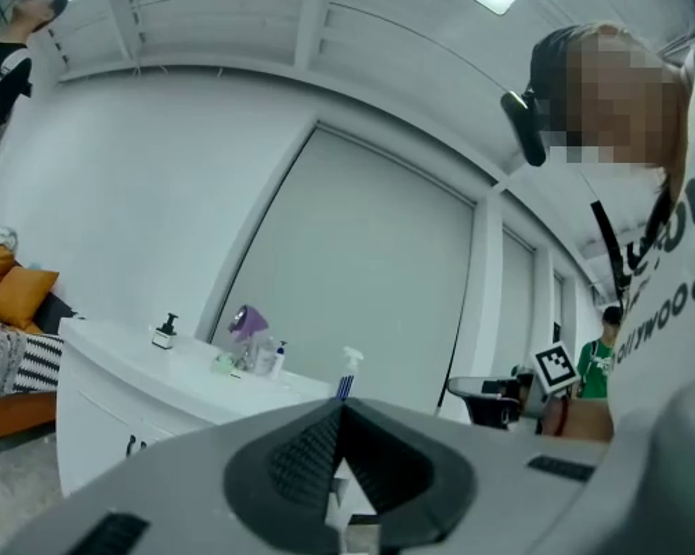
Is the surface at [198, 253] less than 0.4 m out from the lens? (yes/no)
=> no
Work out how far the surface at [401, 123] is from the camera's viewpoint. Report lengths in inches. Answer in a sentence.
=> Measured from the camera, the surface at [401, 123] is 59.8 in away.
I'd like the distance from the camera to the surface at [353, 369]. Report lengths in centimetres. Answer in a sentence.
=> The camera sees the surface at [353, 369] at a depth of 76.8 cm.
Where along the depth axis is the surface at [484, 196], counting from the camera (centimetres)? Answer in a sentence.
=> Looking through the camera, the surface at [484, 196] is about 170.2 cm away.
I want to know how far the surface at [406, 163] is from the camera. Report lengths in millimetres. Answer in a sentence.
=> The camera sees the surface at [406, 163] at a depth of 1651 mm.
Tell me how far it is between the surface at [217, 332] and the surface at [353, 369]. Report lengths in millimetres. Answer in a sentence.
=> The segment joining the surface at [217, 332] and the surface at [353, 369] has a length of 768 mm.
